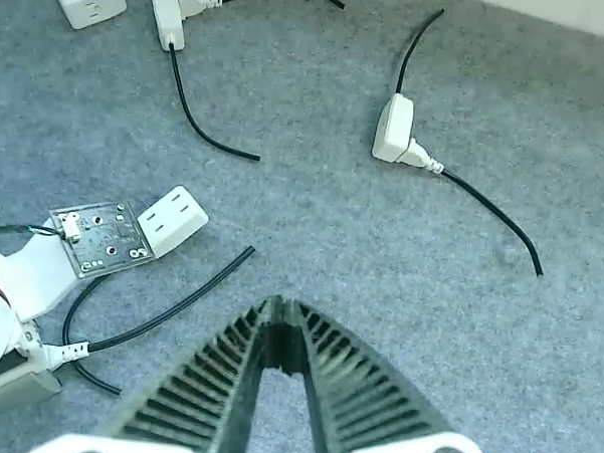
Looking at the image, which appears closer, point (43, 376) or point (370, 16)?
point (43, 376)

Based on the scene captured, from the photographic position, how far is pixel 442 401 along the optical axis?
32.7 cm

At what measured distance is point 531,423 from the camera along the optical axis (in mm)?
328

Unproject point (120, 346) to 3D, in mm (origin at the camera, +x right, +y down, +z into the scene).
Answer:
(-124, 81, 313)

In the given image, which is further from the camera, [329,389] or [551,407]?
[551,407]

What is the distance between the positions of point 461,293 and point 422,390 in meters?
0.08

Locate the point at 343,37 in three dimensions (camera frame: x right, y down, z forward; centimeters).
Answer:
(3.9, -17.7, 42.4)

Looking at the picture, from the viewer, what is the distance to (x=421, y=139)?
1.302 ft

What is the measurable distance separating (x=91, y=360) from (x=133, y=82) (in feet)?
0.73

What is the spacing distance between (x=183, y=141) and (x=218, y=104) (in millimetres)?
45

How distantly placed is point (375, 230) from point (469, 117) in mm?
148

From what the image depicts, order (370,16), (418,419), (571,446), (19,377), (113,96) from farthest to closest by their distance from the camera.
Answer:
(370,16)
(113,96)
(571,446)
(19,377)
(418,419)

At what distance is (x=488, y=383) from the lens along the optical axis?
334 mm

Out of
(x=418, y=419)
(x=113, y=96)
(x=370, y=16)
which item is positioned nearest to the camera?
(x=418, y=419)

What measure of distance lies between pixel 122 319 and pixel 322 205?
169 mm

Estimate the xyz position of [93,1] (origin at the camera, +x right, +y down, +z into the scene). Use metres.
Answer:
(-0.171, -0.186, 0.379)

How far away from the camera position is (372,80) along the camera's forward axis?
0.41 meters

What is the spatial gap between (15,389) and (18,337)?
0.146 feet

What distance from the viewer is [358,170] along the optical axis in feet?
1.24

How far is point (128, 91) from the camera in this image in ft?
1.24

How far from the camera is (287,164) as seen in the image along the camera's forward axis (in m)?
0.37

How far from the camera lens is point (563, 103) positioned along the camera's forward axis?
42.9cm

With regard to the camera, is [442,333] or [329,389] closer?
[329,389]
